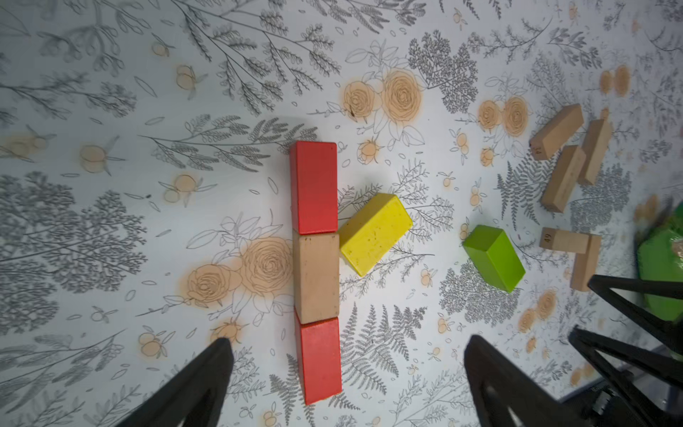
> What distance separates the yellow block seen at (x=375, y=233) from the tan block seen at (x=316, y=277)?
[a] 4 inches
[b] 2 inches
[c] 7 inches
[b]
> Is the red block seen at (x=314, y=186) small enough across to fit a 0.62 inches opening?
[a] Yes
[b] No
[b]
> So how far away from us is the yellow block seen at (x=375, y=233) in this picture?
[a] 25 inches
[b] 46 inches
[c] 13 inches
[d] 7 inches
[d]
